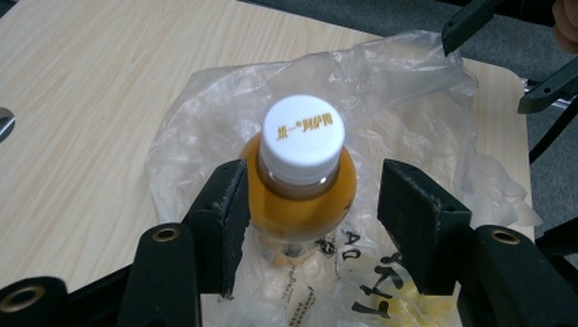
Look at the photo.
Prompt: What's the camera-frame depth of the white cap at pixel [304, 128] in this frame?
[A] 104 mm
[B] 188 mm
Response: A

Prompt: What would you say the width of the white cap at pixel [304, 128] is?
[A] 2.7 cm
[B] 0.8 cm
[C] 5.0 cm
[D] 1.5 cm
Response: A

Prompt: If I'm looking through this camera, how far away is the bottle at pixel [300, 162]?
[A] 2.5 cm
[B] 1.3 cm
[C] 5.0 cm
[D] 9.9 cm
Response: D

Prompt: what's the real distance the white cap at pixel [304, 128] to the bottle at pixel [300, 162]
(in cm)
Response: 1.3 cm

